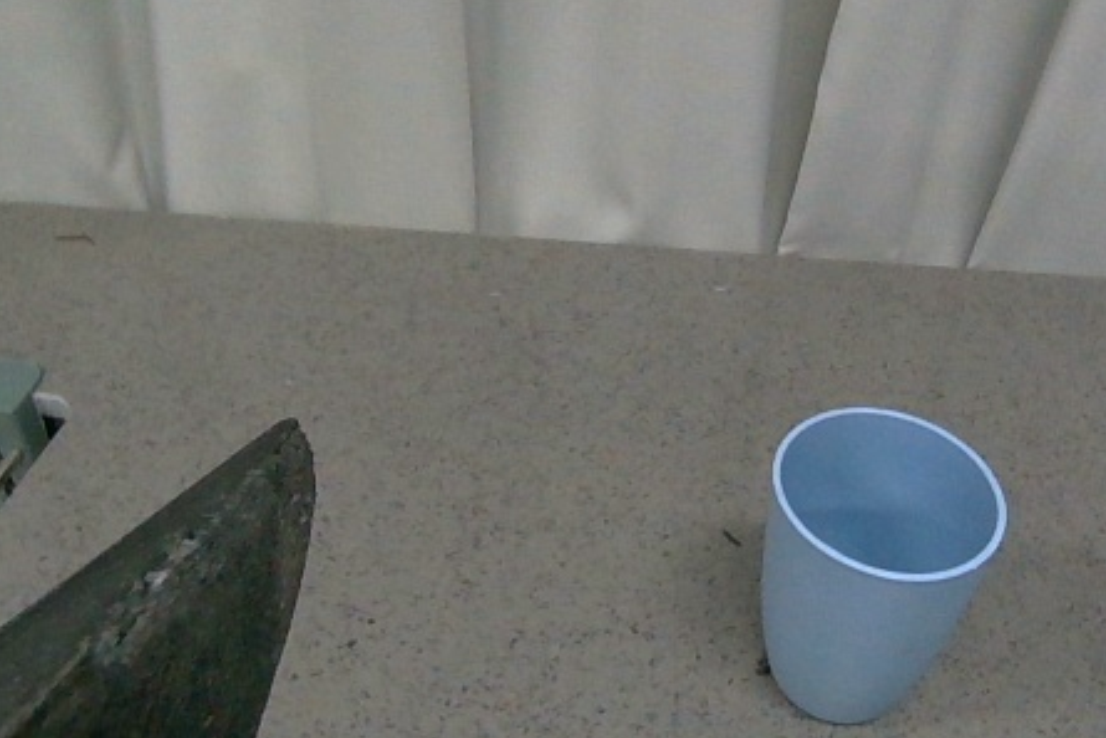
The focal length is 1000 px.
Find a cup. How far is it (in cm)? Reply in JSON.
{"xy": [886, 523], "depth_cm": 39.0}
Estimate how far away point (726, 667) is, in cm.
39.3
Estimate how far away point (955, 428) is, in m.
0.522
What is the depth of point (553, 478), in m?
0.474
